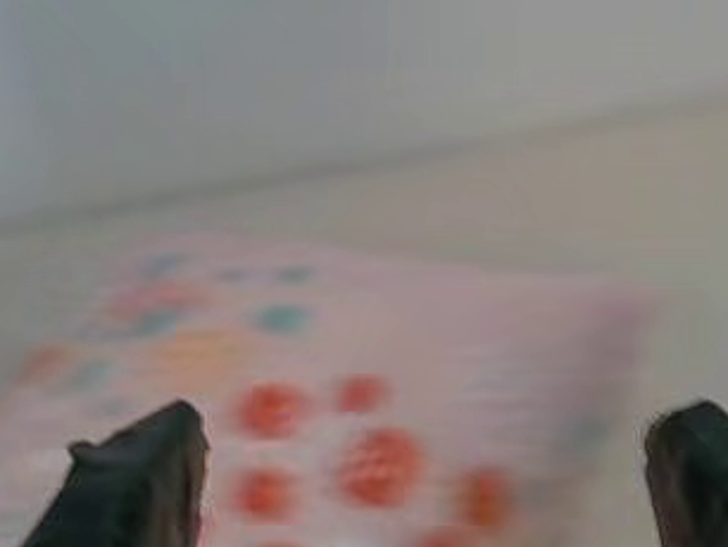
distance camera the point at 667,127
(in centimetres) 94.4cm.
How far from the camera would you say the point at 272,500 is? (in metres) 0.402m.
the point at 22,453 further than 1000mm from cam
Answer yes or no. No.
